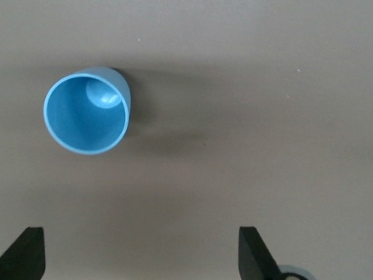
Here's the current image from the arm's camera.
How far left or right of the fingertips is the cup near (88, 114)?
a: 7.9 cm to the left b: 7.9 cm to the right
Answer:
a: 7.9 cm to the left
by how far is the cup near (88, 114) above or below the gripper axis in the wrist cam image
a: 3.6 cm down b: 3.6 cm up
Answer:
b: 3.6 cm up
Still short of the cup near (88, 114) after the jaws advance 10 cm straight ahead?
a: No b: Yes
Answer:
b: Yes
